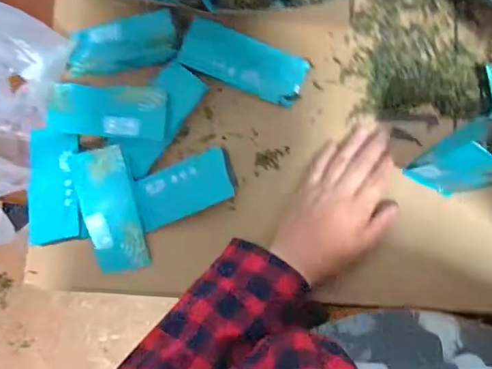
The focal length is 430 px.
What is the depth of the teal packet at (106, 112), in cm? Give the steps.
Opposite edges: (47, 105), (166, 114)
Real size: about 12.9 cm
Apparent size = sqrt((166 - 47)^2 + (114 - 105)^2) = 119 px
Depth = focal length * real size / apparent size = 430 * 12.9 / 119 = 46.6 cm
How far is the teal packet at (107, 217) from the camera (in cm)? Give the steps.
Opposite edges: (94, 149), (125, 271)
Real size: about 13.5 cm
Apparent size = sqrt((125 - 94)^2 + (271 - 149)^2) = 126 px
Depth = focal length * real size / apparent size = 430 * 13.5 / 126 = 46.1 cm
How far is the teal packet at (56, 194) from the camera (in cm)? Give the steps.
Opposite edges: (50, 130), (55, 243)
Real size: about 12.2 cm
Apparent size = sqrt((55 - 50)^2 + (243 - 130)^2) = 113 px
Depth = focal length * real size / apparent size = 430 * 12.2 / 113 = 46.4 cm
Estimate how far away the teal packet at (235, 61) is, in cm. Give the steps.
Opposite edges: (183, 37), (300, 86)
Real size: about 13.9 cm
Apparent size = sqrt((300 - 183)^2 + (86 - 37)^2) = 127 px
Depth = focal length * real size / apparent size = 430 * 13.9 / 127 = 47.1 cm
